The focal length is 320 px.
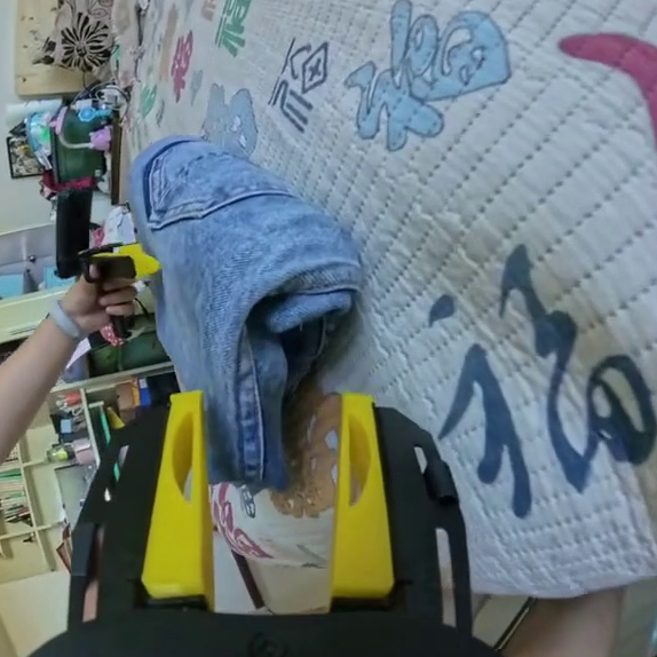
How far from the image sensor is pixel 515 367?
11.7 cm

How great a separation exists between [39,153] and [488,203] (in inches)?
85.50

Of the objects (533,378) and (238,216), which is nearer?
(533,378)

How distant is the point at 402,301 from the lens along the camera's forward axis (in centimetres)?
15.8

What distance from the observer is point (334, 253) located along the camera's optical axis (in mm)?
158

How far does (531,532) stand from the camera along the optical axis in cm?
11.0

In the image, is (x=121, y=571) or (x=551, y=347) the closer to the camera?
(x=121, y=571)

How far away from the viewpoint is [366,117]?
14.8 cm

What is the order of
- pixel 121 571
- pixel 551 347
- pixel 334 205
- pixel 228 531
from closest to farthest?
pixel 121 571 < pixel 551 347 < pixel 334 205 < pixel 228 531

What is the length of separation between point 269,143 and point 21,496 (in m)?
2.88

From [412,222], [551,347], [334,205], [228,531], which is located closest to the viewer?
[551,347]

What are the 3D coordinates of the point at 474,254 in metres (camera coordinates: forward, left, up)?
(0.121, -0.057, 0.030)

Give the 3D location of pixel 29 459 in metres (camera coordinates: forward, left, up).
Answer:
(1.638, 2.321, -0.905)

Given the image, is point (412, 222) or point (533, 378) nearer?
point (533, 378)

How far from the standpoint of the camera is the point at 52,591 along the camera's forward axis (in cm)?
124.1

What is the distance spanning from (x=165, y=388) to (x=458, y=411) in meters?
2.21

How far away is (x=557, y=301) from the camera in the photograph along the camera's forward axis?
0.316ft

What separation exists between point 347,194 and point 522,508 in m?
0.17

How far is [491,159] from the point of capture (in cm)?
10.6

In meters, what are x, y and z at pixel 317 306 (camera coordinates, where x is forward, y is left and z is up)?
(0.150, 0.005, 0.010)

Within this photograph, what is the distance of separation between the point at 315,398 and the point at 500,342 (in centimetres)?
14.1

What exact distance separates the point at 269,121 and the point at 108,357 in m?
2.36

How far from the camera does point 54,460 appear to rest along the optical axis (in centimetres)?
169.5
